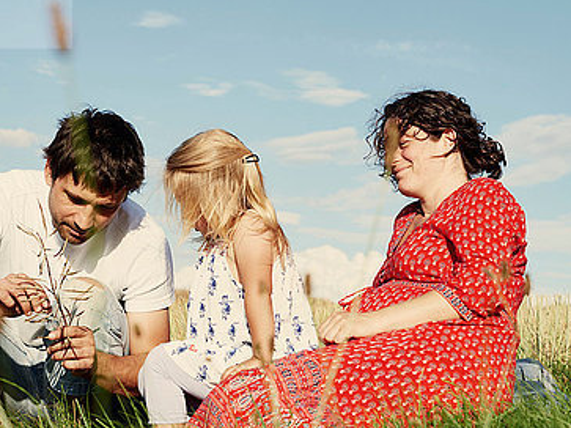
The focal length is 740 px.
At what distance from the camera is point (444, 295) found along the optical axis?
2880mm

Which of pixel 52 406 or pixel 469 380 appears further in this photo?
pixel 52 406

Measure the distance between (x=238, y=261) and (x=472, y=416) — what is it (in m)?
1.32

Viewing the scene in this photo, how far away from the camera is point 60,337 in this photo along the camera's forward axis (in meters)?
2.93

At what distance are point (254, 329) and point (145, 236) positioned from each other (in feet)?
3.84

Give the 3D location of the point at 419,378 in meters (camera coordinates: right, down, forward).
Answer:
(0.49, 0.60, 2.68)

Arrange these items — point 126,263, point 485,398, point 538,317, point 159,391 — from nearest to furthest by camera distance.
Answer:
point 485,398 < point 159,391 < point 126,263 < point 538,317

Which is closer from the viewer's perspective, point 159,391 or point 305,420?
point 305,420

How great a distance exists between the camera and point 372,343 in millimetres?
2816

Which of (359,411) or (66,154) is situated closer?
(359,411)

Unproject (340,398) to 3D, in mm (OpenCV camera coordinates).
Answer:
(199, 668, 2654)

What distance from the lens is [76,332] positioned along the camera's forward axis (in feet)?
9.99

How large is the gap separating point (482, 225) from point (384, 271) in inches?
27.3

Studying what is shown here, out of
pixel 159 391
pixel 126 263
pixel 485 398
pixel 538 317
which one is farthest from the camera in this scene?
pixel 538 317

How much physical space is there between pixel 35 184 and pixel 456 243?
2289mm

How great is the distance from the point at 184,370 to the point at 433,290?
1.12 metres

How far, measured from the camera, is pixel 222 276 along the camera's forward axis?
136 inches

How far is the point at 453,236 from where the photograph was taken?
9.73 feet

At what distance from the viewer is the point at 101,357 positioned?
138 inches

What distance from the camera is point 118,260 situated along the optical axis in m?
3.95

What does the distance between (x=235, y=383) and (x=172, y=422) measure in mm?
491

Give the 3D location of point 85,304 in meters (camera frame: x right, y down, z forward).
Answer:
(-0.99, 0.45, 3.71)

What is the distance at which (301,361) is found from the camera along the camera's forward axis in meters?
2.82
